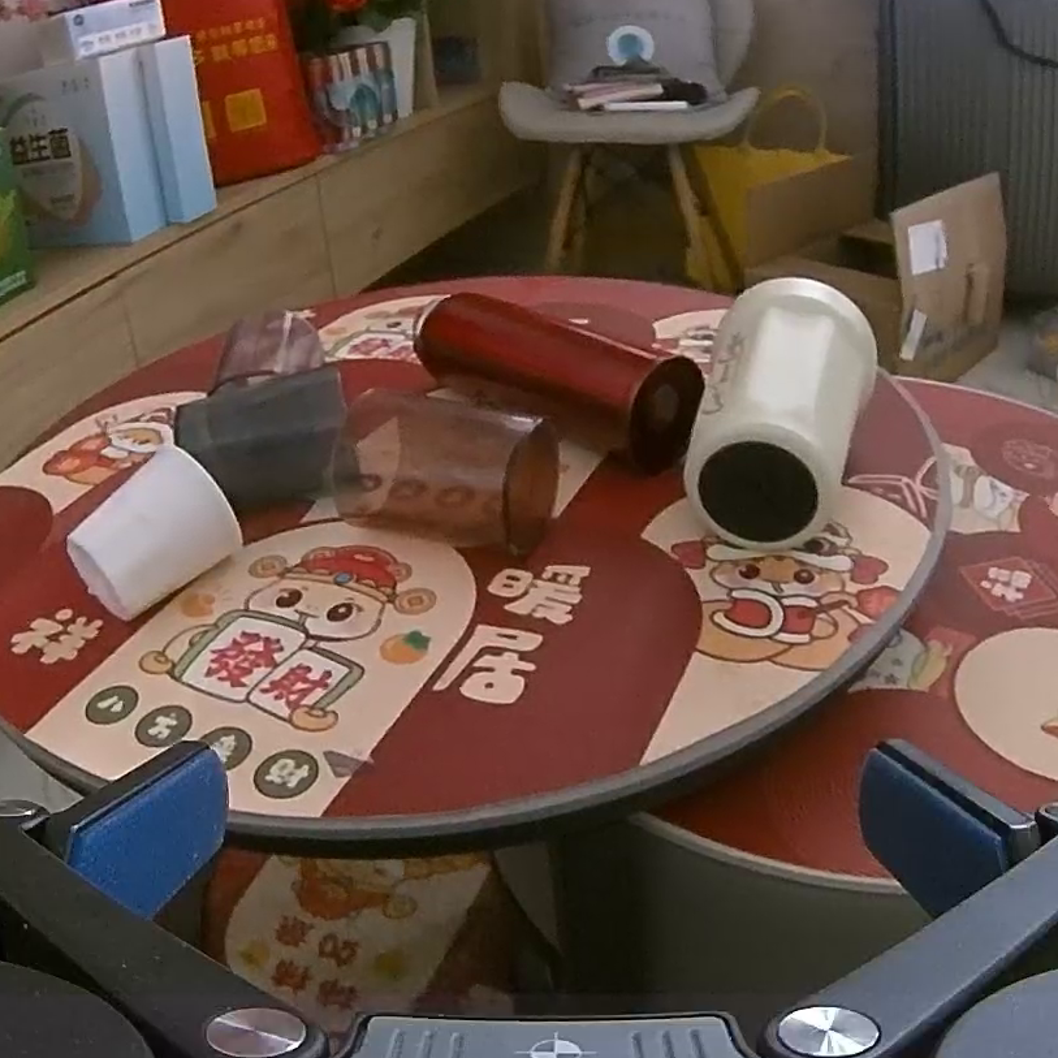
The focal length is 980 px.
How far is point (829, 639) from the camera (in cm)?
39.4
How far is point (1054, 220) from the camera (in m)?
1.635
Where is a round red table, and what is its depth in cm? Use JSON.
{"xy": [720, 691], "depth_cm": 37.2}
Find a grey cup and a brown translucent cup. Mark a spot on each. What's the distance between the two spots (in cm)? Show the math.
Grey cup: pixel (264, 437), depth ≈ 48.5 cm
Brown translucent cup: pixel (447, 483), depth ≈ 44.3 cm
Offset across the image ≈ 10.2 cm
Depth offset = 48.5 − 44.3 = 4.2 cm
Distance = √(offset across the image² + depth offset²) = √(10.2² + 4.2²) = 11.0 cm
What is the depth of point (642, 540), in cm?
46.8
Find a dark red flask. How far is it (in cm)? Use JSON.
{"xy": [557, 379], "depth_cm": 52.9}
